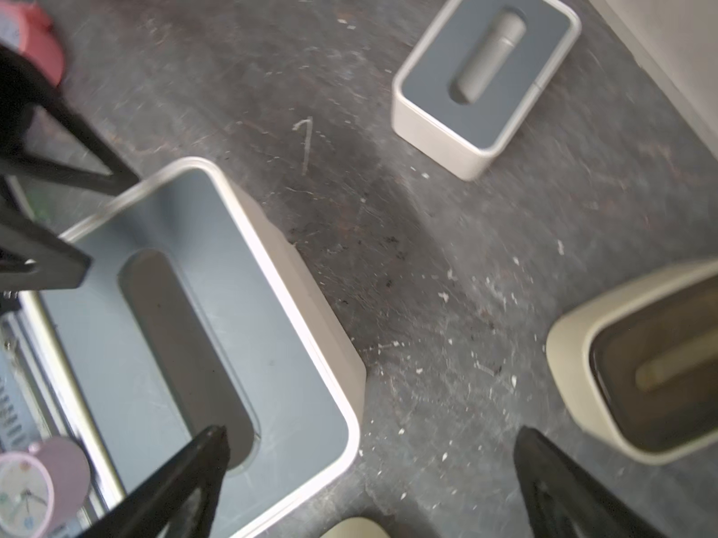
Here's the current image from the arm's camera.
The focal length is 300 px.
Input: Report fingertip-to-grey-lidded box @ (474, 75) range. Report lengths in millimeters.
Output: 337 mm
